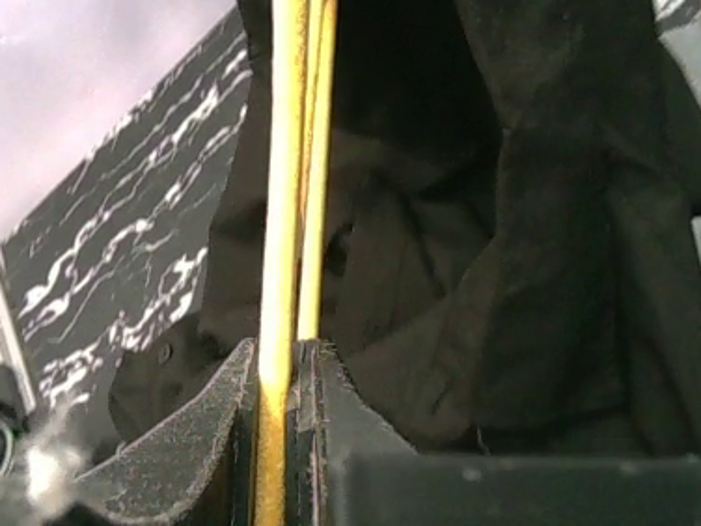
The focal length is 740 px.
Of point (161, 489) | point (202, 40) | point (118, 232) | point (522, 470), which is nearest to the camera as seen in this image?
point (522, 470)

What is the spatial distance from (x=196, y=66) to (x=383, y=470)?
2.360ft

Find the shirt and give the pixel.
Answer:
[545, 150]

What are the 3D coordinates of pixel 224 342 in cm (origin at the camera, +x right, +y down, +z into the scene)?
(-7.2, 4.5, 41.8)

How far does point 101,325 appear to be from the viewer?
1.901ft

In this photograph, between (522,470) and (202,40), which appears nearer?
(522,470)

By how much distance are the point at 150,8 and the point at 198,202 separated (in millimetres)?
251

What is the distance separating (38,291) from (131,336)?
0.15 metres

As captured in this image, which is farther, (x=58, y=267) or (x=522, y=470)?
(x=58, y=267)

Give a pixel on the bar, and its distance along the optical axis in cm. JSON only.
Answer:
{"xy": [288, 94], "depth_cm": 12.5}

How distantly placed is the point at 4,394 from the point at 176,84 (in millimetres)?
327

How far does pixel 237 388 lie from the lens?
0.11m

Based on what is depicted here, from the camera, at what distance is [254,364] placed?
0.12 meters

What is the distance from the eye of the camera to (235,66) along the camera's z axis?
0.67 m

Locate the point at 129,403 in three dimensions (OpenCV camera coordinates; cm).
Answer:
(-14.9, 9.5, 48.9)

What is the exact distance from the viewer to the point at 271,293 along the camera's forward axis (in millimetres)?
122

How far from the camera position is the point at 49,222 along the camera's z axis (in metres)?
0.70

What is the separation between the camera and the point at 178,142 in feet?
2.16

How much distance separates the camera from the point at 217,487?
76 millimetres
